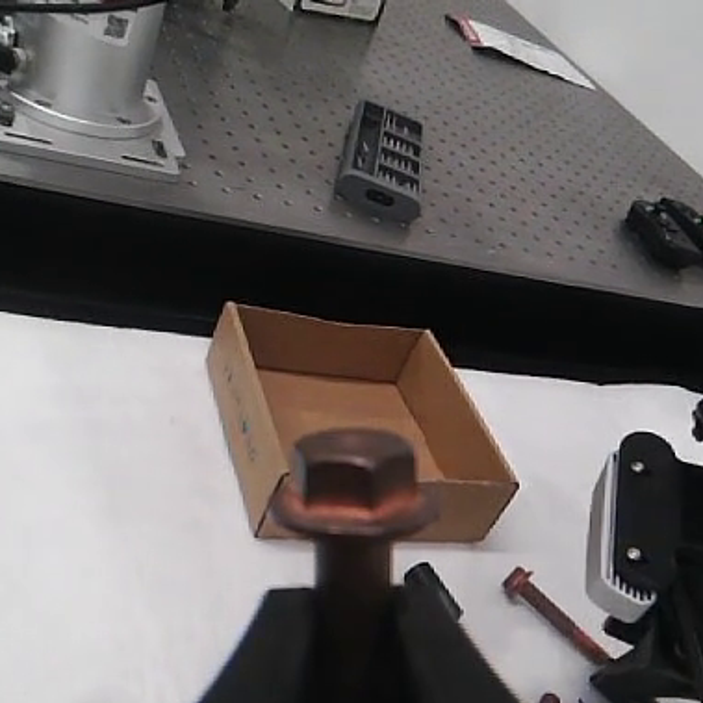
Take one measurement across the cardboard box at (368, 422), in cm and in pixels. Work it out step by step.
Physical size ~ 16.1 cm
Opposite edges: (222, 419), (485, 425)
Apparent size = sqrt((485 - 222)**2 + (425 - 419)**2) = 263 px
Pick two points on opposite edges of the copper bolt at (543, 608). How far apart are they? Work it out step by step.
Physical size ~ 6.8 cm
Opposite edges: (509, 573), (596, 664)
Apparent size = sqrt((596 - 509)**2 + (664 - 573)**2) = 126 px
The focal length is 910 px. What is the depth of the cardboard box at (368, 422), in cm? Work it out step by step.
Depth = focal length * physical size / apparent size = 910 * 16.1 / 263 = 55.7 cm
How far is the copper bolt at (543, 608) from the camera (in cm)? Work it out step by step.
Depth = focal length * physical size / apparent size = 910 * 6.8 / 126 = 49.1 cm
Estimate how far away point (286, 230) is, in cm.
65.1
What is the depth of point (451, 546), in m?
0.544
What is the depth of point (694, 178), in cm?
114.9
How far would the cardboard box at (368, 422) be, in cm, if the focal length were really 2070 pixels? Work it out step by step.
Depth = focal length * physical size / apparent size = 2070 * 16.1 / 263 = 126.7 cm
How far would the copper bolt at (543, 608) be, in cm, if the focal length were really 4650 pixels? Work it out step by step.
Depth = focal length * physical size / apparent size = 4650 * 6.8 / 126 = 251.0 cm
